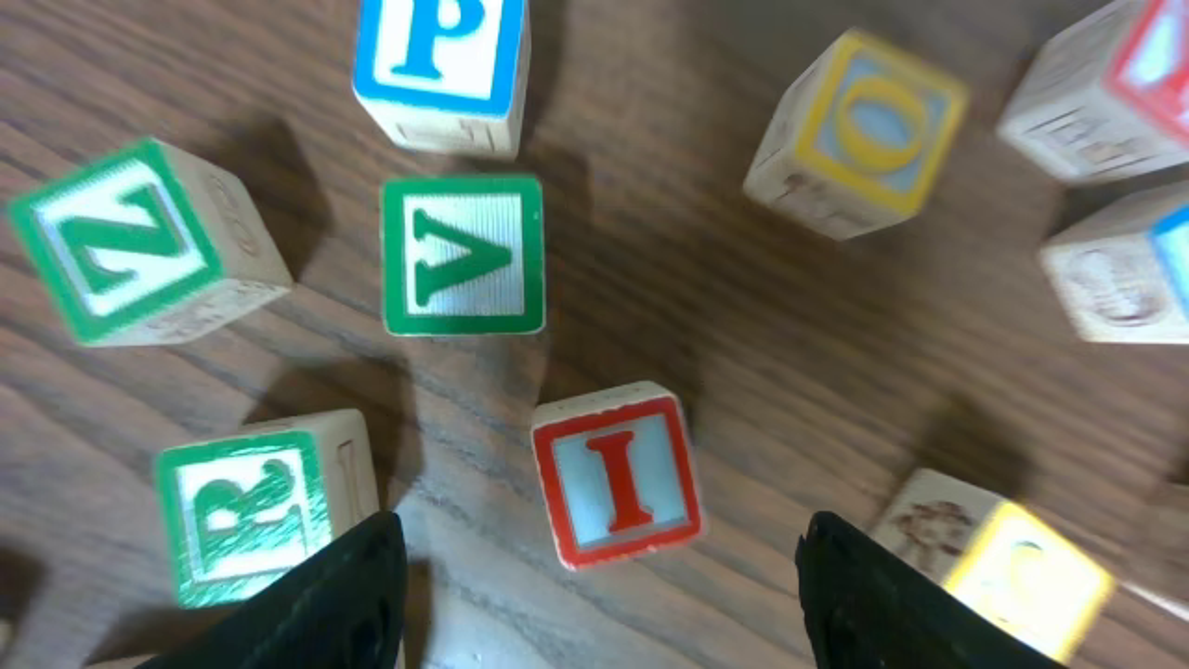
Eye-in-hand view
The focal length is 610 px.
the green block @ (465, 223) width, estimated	3.0 centimetres
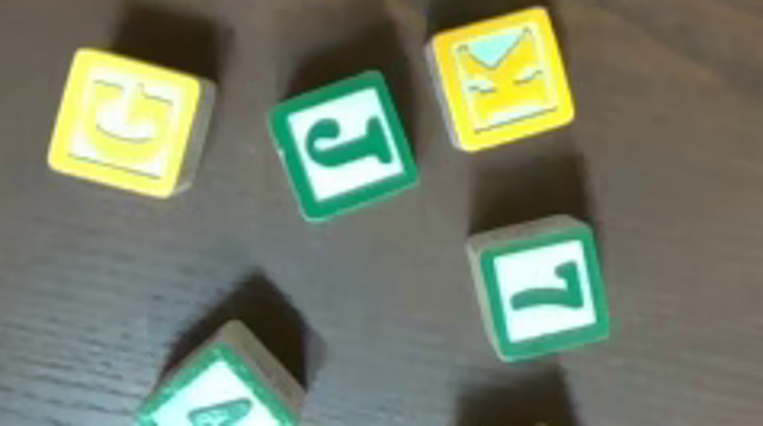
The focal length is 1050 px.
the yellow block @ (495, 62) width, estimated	3.1 centimetres
